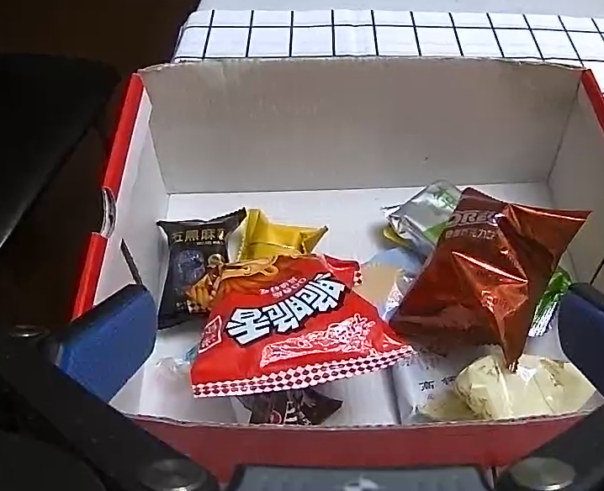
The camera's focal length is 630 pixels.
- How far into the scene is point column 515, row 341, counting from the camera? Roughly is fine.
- roughly 285 mm
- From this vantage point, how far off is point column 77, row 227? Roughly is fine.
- roughly 1323 mm
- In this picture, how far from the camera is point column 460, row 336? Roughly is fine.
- roughly 304 mm
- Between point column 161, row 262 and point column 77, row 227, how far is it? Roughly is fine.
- roughly 1009 mm
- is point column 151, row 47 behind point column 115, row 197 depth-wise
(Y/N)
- Y
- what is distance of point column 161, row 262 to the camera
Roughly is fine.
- roughly 398 mm
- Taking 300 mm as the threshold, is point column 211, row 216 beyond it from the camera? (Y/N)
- Y
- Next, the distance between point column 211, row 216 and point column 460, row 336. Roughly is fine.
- roughly 191 mm
